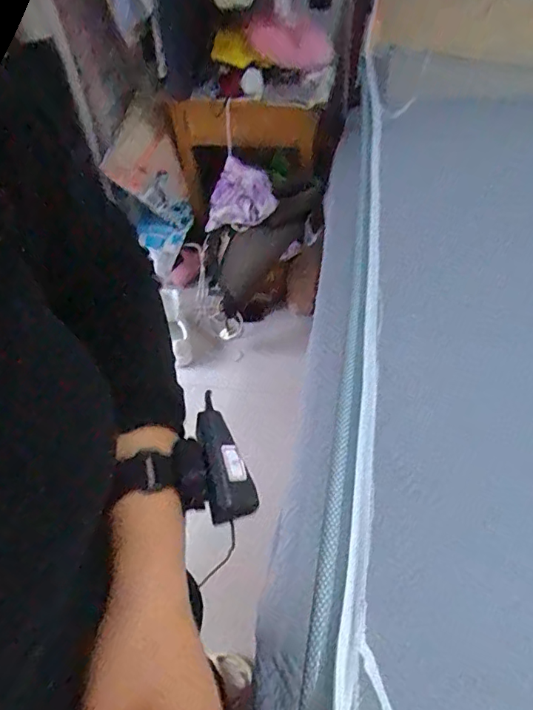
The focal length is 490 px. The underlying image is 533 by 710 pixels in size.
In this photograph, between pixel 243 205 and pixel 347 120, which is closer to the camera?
pixel 347 120

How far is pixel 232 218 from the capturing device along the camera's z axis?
175.5cm

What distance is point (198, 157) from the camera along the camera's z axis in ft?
5.722

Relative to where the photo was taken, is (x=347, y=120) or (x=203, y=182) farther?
(x=203, y=182)

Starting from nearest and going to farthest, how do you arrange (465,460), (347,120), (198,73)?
(465,460)
(347,120)
(198,73)

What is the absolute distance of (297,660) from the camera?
69.4 cm

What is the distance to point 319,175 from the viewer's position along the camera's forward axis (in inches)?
65.80

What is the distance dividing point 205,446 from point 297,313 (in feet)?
5.006

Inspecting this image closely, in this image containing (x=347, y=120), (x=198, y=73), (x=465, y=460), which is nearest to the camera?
(x=465, y=460)

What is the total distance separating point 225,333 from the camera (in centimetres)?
180.6

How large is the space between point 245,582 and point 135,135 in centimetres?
160.8

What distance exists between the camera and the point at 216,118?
167.8 centimetres

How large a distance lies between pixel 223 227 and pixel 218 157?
0.783ft

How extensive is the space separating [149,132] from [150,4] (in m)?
0.428

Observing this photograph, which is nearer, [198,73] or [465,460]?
[465,460]

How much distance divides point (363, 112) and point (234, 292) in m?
0.767

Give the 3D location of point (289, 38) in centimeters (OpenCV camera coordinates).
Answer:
(7.3, -101.7, 155.9)

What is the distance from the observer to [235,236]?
176.7 centimetres

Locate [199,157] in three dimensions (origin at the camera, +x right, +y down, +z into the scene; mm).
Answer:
(-241, -712, 1744)

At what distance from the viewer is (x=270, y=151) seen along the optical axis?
178.7 cm

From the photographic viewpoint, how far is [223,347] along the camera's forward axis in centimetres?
184.6

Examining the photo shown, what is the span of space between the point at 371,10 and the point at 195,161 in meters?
0.728

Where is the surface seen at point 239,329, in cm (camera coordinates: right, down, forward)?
(-10.2, -9.6, 182.5)
